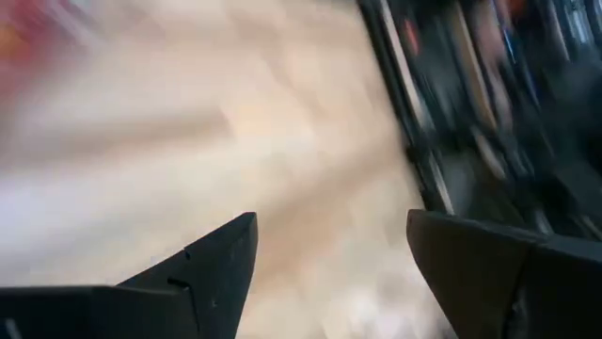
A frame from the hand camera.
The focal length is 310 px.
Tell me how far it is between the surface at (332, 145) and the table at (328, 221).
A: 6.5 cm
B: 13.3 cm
B
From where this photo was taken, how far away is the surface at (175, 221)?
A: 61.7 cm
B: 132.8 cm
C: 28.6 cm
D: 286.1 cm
C
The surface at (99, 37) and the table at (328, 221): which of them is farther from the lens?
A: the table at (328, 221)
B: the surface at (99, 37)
A
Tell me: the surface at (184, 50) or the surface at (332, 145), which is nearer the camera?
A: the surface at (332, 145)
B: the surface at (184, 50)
B
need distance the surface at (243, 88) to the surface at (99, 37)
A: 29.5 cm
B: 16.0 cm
B
